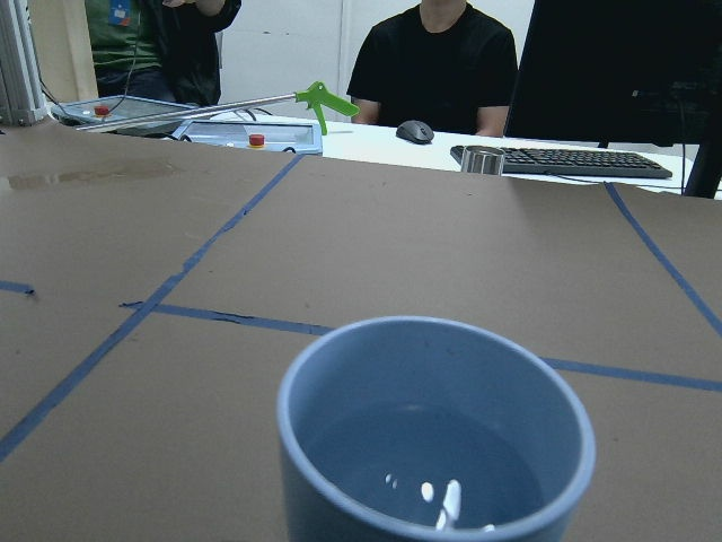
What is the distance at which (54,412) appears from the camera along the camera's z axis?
261 millimetres

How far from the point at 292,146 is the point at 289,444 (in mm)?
947

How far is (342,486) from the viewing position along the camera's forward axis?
17.4 centimetres

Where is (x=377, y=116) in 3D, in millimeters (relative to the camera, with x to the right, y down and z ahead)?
(46, -466, 1597)

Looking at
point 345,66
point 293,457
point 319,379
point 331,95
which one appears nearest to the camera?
point 293,457

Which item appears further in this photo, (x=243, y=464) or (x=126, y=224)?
(x=126, y=224)

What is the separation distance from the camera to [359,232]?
48.9 centimetres

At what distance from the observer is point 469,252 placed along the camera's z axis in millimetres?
465

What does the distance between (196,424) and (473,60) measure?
142.0 cm

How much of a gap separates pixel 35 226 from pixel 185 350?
0.240 metres

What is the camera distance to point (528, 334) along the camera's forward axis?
0.354 m

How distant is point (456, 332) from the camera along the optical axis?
0.161 meters

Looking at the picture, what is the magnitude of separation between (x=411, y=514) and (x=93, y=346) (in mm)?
224

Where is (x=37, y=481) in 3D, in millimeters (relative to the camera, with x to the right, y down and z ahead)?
(-140, 92, 224)

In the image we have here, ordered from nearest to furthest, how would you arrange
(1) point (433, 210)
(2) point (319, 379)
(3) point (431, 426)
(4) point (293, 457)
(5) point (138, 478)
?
(4) point (293, 457) < (2) point (319, 379) < (3) point (431, 426) < (5) point (138, 478) < (1) point (433, 210)

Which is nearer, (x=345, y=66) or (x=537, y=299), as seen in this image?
(x=537, y=299)

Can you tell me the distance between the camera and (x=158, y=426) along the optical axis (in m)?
0.258

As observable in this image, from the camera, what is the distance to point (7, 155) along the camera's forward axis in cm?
61.5

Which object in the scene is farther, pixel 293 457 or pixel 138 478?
pixel 138 478

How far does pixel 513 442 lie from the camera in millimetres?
158

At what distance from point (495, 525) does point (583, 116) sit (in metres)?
0.691

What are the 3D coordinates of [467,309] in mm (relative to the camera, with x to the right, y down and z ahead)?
(76, 29, 378)

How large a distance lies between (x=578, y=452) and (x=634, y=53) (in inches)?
28.86
